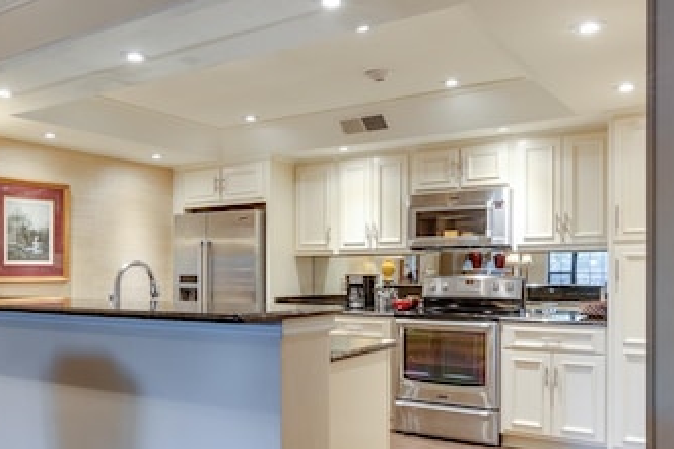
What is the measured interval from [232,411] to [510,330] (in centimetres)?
285

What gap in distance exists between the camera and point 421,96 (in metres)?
4.84

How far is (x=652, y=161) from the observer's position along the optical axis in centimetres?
174

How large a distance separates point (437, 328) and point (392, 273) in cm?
96

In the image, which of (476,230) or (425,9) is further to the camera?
(476,230)

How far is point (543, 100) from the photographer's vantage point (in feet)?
14.3

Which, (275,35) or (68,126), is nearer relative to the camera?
(275,35)

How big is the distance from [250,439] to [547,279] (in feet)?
11.5

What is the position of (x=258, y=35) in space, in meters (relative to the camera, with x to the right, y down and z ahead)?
(-0.36, -0.83, 2.85)

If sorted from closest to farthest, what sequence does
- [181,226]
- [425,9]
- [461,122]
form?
[425,9]
[461,122]
[181,226]

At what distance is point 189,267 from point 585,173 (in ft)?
11.2

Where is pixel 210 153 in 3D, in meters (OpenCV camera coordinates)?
(-1.16, -0.64, 5.69)

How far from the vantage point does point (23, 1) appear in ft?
9.65

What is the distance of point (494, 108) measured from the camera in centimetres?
458

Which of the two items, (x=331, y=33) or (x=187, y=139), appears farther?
(x=187, y=139)

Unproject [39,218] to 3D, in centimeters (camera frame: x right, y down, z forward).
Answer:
(-231, -5, 472)

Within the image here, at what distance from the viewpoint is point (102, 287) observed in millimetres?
5279

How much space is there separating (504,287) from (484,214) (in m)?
0.56

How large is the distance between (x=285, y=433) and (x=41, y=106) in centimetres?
281

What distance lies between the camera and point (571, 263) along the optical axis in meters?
4.99

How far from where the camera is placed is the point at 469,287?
4923 mm

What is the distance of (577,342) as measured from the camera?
4312 mm

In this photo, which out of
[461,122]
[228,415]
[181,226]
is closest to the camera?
[228,415]
